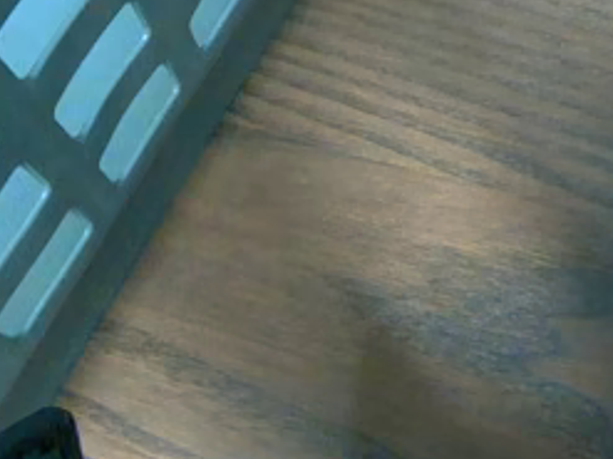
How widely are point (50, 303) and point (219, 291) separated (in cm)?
4.0

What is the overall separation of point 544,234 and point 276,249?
0.068m

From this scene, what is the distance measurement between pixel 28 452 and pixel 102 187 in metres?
0.102

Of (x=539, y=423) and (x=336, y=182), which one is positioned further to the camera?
(x=336, y=182)

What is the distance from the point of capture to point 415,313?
7.71 inches

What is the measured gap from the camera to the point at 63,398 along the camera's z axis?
20.7cm

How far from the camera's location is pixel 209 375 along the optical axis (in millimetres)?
201

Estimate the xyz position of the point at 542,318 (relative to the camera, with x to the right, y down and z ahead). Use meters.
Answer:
(0.056, 0.021, 0.189)

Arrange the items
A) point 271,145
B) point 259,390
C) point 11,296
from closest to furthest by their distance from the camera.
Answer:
point 11,296 → point 259,390 → point 271,145

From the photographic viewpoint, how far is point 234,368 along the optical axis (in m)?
0.200

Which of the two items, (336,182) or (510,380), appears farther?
(336,182)

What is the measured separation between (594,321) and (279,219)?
8.3 cm

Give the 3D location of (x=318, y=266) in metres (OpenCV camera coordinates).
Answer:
(0.004, 0.009, 0.205)

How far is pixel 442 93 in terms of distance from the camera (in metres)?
0.215

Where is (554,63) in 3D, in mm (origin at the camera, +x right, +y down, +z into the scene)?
(68, -45, 212)

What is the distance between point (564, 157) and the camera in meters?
0.202

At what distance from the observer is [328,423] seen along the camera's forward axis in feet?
0.627

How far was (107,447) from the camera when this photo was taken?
0.200 meters

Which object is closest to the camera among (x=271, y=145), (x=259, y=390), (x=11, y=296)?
(x=11, y=296)

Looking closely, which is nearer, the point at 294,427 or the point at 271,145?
the point at 294,427

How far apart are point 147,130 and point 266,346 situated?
0.198 ft

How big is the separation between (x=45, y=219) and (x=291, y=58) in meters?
0.088

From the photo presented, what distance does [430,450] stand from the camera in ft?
0.604
